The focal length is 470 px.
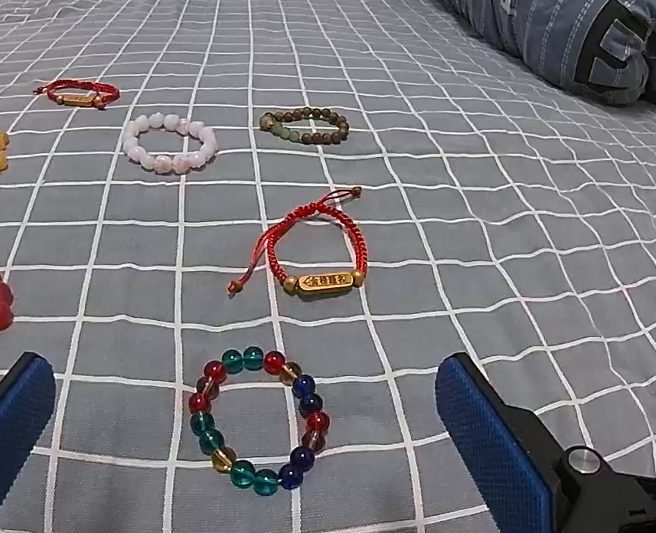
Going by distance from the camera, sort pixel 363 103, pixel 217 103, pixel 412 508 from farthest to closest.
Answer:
pixel 363 103, pixel 217 103, pixel 412 508

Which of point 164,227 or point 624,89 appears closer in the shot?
point 164,227

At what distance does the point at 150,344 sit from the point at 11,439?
13.1cm

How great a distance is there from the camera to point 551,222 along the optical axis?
0.322m

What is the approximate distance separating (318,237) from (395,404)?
0.372 feet

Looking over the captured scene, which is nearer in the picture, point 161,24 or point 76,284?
point 76,284

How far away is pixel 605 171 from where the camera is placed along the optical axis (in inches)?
15.13

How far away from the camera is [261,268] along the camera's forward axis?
0.828 ft

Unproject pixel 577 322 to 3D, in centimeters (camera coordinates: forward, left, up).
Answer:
(25.7, -15.3, -3.6)

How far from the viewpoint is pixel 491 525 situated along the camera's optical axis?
0.549 ft

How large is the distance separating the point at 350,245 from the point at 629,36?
1.516 feet

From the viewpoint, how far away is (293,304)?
9.44 inches

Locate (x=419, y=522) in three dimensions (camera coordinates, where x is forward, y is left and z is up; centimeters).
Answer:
(16.7, -4.0, -10.2)

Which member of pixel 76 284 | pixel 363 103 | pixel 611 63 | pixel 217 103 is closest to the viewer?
pixel 76 284

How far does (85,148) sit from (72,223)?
0.083m

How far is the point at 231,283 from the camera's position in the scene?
0.785 feet

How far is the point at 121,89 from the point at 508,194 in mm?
341

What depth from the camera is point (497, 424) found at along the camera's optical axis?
0.089m

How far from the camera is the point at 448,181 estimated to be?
340 mm

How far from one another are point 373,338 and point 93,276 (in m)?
0.148

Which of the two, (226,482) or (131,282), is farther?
(131,282)

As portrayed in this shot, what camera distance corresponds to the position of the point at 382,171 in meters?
0.336

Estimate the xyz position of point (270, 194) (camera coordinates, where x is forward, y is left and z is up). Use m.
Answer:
(0.298, 0.036, 0.046)
